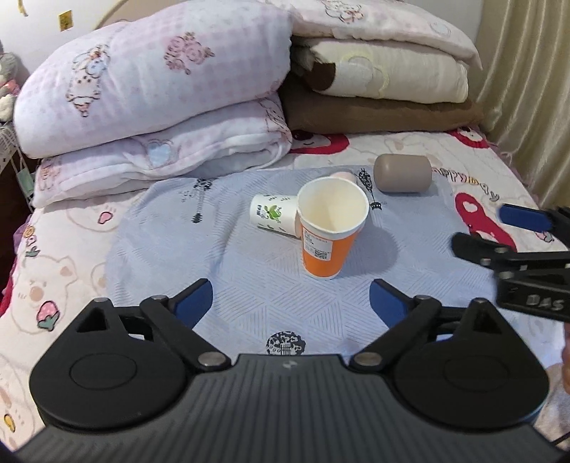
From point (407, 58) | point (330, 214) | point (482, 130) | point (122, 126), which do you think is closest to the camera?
point (330, 214)

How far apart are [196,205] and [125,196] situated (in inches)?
7.81

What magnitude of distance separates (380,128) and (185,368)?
72.6 cm

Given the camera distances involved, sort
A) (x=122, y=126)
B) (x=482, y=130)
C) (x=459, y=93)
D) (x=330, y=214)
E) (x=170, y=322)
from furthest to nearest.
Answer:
(x=482, y=130) → (x=459, y=93) → (x=122, y=126) → (x=330, y=214) → (x=170, y=322)

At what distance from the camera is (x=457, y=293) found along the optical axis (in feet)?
1.167

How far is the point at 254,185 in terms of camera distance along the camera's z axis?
1.674ft

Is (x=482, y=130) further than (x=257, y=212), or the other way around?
(x=482, y=130)

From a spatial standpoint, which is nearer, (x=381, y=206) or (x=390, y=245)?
(x=390, y=245)

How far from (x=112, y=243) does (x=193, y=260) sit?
18.2 cm

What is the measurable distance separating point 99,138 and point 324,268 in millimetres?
484

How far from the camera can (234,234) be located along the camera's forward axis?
43.7 cm

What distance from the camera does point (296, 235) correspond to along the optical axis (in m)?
0.408

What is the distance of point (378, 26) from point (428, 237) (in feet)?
1.611

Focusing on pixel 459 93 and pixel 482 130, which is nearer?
pixel 459 93

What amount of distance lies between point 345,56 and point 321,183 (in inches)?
15.01

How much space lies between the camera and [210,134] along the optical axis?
48.2cm

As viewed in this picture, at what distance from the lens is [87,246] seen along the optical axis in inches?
16.63

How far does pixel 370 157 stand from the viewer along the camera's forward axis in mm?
611

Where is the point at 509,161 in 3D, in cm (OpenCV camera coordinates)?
(101.5, -26.3, 87.5)

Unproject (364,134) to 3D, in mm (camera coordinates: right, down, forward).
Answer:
(210, -232, 678)

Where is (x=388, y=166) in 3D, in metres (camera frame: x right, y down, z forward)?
(0.186, -0.098, 0.464)

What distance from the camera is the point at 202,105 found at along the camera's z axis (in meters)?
0.443

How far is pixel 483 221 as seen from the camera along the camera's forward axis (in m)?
0.488
